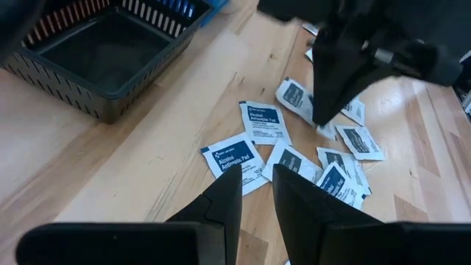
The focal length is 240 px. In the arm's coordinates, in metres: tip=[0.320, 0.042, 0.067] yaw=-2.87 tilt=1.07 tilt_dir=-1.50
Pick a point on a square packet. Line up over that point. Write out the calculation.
Square packet: at (263, 123)
Spot straight below the gripper: (214, 228)
Offset right in the picture ≈ 0.042 m
Offset up in the picture ≈ 0.108 m
Picture right, in the arm's axes = (cos(yaw), sin(yaw)) = (cos(-2.87), sin(-2.87)) = (-0.963, -0.268)
Picture up, in the arm's axes = (-sin(yaw), cos(yaw)) = (0.268, -0.963)
Move = offset right × picture right + offset up × picture up = 0.042 × (-0.963, -0.268) + 0.108 × (0.268, -0.963) = (-0.012, -0.115) m
New position = tip + move = (0.320, 0.042) + (-0.012, -0.115) = (0.308, -0.073) m
Length of the move = √((-0.012)² + (-0.115)²) = 0.116 m
Already lined up (within 0.02 m)? 0.116 ≥ 0.02, so no
